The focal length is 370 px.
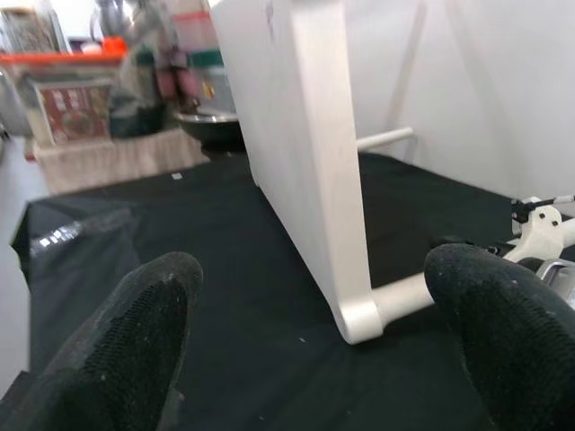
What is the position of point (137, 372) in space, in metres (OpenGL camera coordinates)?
(-0.029, -0.029, -0.067)

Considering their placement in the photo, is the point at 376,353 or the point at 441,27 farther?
the point at 441,27

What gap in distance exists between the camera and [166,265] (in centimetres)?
8.8

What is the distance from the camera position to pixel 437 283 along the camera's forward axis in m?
0.10

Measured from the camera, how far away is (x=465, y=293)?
0.275 ft

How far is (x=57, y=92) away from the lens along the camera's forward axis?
3.765 feet

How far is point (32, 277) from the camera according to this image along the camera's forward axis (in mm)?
534

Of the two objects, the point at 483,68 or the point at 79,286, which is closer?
the point at 79,286

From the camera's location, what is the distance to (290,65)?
0.921 ft

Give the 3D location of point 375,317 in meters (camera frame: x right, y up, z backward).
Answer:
(0.089, -0.111, -0.390)

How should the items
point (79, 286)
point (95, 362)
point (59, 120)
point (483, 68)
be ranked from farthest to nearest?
1. point (59, 120)
2. point (483, 68)
3. point (79, 286)
4. point (95, 362)

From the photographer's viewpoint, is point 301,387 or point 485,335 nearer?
point 485,335

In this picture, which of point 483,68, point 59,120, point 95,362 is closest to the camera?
point 95,362

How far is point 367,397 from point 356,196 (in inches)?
7.40

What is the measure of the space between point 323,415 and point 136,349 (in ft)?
1.00

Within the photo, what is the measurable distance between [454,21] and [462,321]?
0.83m

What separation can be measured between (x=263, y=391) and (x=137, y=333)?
1.028 feet

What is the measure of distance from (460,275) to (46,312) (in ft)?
1.74

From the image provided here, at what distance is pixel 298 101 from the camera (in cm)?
28.8

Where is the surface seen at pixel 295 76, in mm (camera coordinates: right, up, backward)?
(2, 105, -278)

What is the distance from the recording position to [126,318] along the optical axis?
0.07m

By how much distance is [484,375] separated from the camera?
78mm

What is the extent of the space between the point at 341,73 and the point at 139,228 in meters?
0.50
